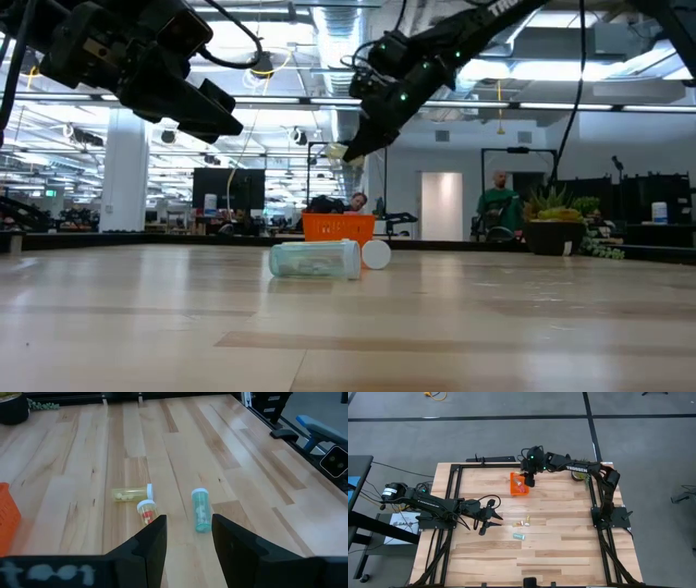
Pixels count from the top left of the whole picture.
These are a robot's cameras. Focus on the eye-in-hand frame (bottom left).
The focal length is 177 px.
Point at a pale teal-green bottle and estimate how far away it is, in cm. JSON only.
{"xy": [200, 509], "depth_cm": 25.4}
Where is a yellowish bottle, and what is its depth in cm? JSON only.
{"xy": [130, 493], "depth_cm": 27.9}
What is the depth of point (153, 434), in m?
0.42
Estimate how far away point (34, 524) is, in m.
0.25
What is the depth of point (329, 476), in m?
0.32
